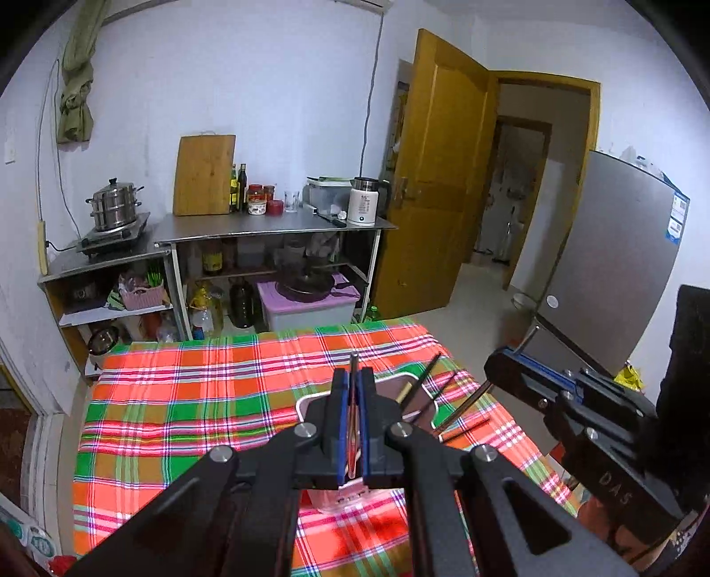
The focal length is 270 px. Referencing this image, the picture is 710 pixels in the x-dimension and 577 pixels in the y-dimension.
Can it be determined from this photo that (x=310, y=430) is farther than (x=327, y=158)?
No

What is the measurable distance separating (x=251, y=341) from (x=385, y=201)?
3.523ft

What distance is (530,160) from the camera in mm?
2518

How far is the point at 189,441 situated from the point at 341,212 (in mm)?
1290

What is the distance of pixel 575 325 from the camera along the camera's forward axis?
0.831m

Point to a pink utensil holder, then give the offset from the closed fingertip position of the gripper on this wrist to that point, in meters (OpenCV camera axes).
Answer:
(346, 500), offset (-0.005, 0.205, 0.142)

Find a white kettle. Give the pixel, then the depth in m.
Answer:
(363,207), 1.269 m

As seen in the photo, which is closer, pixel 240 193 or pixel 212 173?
pixel 212 173

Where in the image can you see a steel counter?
(275,227)

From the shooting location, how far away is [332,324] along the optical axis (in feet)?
4.979

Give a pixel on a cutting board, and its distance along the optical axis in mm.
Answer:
[204, 175], 1160 mm

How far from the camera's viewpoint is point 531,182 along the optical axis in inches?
106.62

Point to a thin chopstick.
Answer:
(352, 413)

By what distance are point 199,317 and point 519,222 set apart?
4024 millimetres

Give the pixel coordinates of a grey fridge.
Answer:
(613, 258)

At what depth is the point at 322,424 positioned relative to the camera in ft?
0.277

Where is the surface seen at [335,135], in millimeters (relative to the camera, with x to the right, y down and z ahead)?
(-94, -1020, 1413)

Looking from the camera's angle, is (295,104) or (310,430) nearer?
(310,430)

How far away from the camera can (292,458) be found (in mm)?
68

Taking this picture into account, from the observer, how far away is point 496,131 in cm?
248.9

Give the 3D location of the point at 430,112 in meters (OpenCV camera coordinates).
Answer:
(0.451, -1.086, 1.217)

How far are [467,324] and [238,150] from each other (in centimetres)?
199.8

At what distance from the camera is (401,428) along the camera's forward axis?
7.8 cm
